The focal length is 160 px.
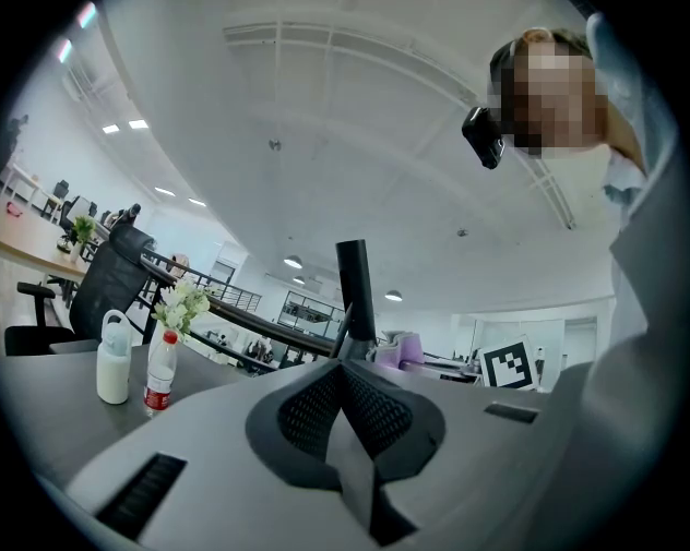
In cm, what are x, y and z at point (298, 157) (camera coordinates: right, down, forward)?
(-81.9, -209.4, 249.8)

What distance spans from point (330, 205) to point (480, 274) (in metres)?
4.104

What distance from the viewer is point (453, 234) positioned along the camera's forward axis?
296.5 centimetres

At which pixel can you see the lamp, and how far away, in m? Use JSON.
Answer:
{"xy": [356, 286], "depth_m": 0.234}

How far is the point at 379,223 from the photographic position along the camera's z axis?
3517mm

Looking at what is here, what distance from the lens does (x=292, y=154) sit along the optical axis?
8.051 feet

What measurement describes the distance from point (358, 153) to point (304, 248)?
146.56 inches

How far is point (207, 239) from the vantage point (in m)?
4.459

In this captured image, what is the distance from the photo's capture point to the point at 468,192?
210.5 cm

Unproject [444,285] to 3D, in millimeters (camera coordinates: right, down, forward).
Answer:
(3056, 301, 4595)

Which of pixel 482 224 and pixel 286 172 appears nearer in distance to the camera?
pixel 482 224

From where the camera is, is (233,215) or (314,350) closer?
(314,350)

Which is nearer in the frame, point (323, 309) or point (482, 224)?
point (482, 224)

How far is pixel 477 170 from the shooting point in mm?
1745

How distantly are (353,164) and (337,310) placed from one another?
20.087 ft

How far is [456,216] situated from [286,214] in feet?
12.792

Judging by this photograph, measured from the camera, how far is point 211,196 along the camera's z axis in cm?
228.9

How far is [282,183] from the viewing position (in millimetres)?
3118
